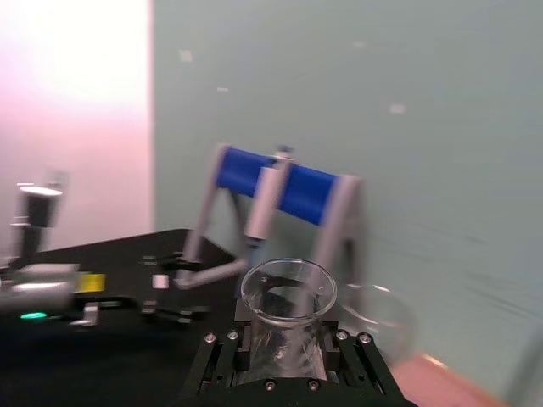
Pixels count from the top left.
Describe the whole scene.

A black gripper at the bottom of the view holds a clear glass vessel. Behind it is a dark table with a white and blue frame, and a grey metallic device with a green light sits on the left. The background is a plain grey-green wall with a bright pinkish area on the left.

For the surface at (406, 324) and the surface at (36, 213), how much farther from the camera is the first?

~110 mm

Find the depth of the surface at (401, 28).

~422 mm

Estimate how far from the lens the wall @ (356, 85) is.

~481 mm

How far away from the viewer does the surface at (116, 236) sit?

~1098 mm

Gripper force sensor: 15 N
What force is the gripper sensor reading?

The gripper force sensor reads 15 N.

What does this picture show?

It shows a robot gripper holding a clear glass container in front of a blurry dark table with a white and blue frame on it.

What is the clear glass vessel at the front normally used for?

Holding liquids.

